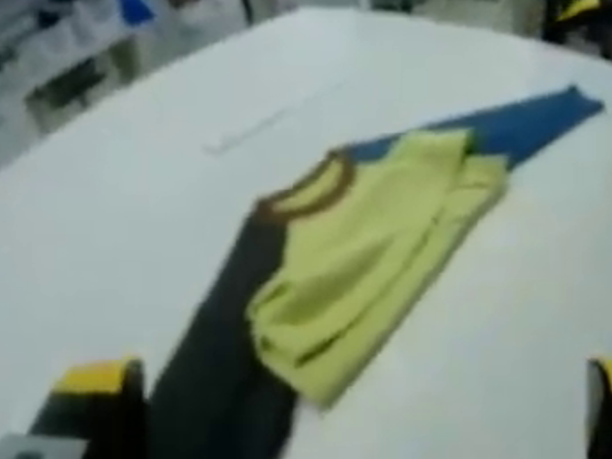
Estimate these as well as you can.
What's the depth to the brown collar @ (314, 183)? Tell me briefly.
Looks like 44.5 cm.
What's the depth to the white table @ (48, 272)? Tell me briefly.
Looks like 43.2 cm.
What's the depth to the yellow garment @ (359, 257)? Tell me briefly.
Looks like 33.4 cm.
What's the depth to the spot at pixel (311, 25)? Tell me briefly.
Looks like 99.9 cm.
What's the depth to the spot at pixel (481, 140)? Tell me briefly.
Looks like 44.8 cm.
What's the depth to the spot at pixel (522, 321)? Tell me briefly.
Looks like 26.7 cm.
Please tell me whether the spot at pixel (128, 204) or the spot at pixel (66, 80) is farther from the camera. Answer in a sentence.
It's the spot at pixel (66, 80).
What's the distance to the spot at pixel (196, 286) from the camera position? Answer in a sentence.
It's 37.0 cm away.
